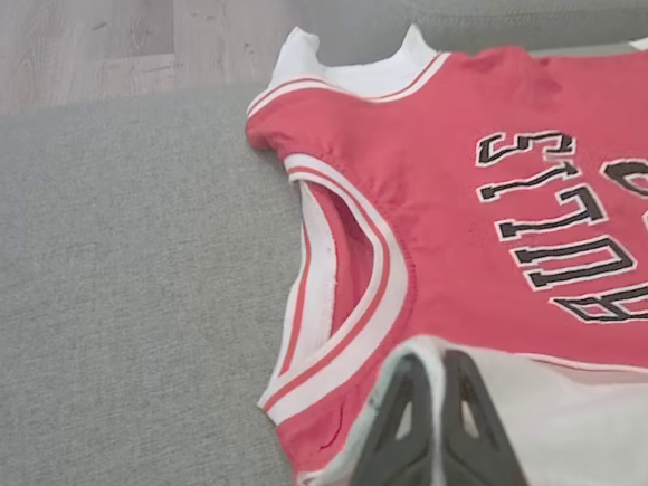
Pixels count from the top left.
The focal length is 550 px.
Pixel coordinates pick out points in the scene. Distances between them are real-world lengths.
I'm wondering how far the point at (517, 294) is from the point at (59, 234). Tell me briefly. Straight line: 23.8 centimeters.
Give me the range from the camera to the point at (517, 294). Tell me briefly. Roughly 24.6 centimeters.
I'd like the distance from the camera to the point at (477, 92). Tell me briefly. Roughly 36.0 centimeters.
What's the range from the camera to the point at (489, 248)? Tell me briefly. 26.6 centimeters, roughly.
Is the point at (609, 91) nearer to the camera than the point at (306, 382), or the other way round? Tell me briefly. Going with the point at (306, 382).
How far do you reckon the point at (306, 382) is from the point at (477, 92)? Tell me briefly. About 23.3 centimeters apart.
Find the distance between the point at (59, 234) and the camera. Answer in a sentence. It's roughly 31.8 centimeters from the lens.
